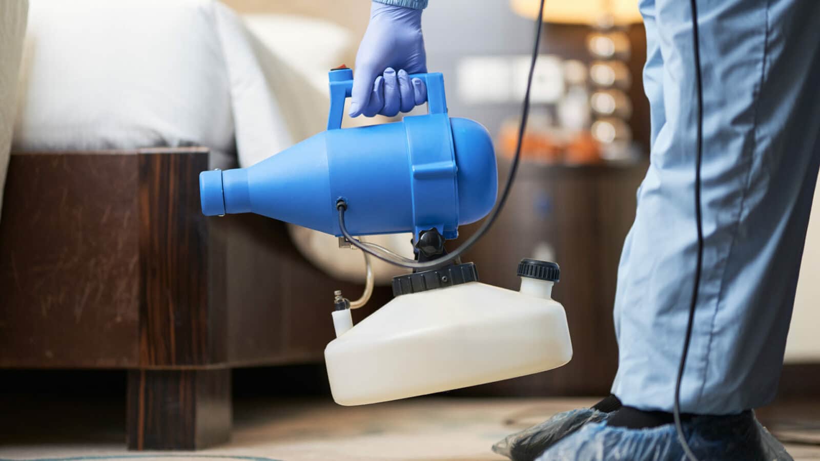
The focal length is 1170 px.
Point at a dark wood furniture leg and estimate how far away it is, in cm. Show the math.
Position in the image: (178, 409)
Edge pixels: (128, 413), (230, 404)
Apparent span = √((230 - 128)² + (413 - 404)²) = 102 px
Real span ≈ 15.7 cm
Distance from the camera = focal length × real span / apparent span = 1170 × 15.7 / 102 = 180.1 cm
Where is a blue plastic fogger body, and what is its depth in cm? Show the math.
Position in the image: (369, 172)
Edge pixels: (202, 192), (494, 160)
Apparent span = √((494 - 202)² + (192 - 160)²) = 294 px
Real span ≈ 34.2 cm
Distance from the camera = focal length × real span / apparent span = 1170 × 34.2 / 294 = 136.1 cm
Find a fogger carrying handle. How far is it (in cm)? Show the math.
Position in the image: (347, 86)
Edge pixels: (330, 96), (444, 90)
Apparent span = √((444 - 330)² + (96 - 90)²) = 114 px
Real span ≈ 13.6 cm
Distance from the camera = focal length × real span / apparent span = 1170 × 13.6 / 114 = 139.6 cm
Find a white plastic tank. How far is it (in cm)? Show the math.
Position in the image: (450, 335)
Edge pixels: (327, 368), (561, 308)
Apparent span = √((561 - 327)² + (368 - 308)²) = 242 px
Real span ≈ 27.0 cm
Distance from the camera = focal length × real span / apparent span = 1170 × 27.0 / 242 = 130.5 cm
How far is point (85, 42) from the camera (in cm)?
185.7
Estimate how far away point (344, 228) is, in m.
1.339
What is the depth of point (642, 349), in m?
1.313
